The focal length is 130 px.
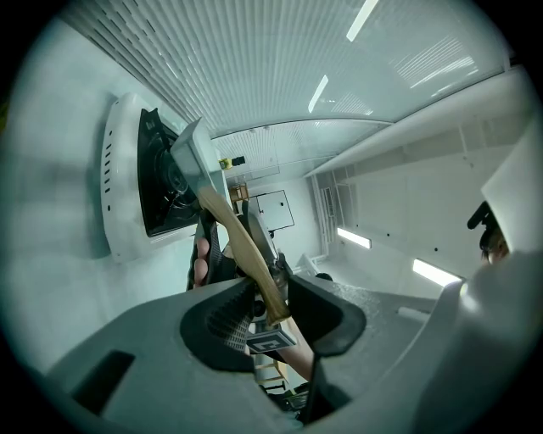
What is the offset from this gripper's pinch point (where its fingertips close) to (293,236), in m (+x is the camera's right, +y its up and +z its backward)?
(0.644, -0.652, -3.795)

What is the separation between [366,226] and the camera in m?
2.557

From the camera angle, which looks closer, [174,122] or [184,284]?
[184,284]

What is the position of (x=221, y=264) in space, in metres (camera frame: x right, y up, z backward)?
(-0.056, -0.055, -0.132)

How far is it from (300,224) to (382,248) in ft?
7.345

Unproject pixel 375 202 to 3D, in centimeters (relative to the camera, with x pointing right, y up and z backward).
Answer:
(205.3, 24.1, -217.2)

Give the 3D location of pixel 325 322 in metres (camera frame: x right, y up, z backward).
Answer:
(0.033, -0.068, -0.063)

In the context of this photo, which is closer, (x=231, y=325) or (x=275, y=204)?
(x=231, y=325)

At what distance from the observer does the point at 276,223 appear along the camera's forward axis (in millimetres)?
3574

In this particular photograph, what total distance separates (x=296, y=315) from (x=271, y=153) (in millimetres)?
1368

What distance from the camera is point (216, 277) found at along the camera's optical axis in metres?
0.118

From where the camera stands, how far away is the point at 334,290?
0.243 feet

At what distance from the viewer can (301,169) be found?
8.246ft

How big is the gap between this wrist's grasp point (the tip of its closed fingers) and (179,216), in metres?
0.209

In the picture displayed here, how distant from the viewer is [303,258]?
4105 mm

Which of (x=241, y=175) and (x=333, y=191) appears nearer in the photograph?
(x=241, y=175)

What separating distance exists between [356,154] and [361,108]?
138.0 cm

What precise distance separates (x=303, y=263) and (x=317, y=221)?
151.3 cm

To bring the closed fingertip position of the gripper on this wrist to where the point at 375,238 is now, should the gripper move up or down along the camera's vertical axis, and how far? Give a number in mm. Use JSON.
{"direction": "down", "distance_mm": 479}

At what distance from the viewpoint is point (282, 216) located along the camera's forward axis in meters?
3.561

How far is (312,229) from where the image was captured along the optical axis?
3873mm

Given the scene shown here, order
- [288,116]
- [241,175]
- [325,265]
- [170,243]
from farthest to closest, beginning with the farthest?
[325,265] → [241,175] → [288,116] → [170,243]

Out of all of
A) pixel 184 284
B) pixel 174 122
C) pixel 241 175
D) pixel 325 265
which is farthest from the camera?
pixel 325 265

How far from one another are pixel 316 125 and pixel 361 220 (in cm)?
272.1

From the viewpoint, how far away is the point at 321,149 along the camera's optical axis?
4.572 feet

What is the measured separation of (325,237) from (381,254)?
169.3 cm

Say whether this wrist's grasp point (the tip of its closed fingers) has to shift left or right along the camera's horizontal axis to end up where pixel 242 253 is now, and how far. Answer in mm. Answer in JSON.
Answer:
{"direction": "left", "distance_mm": 32}
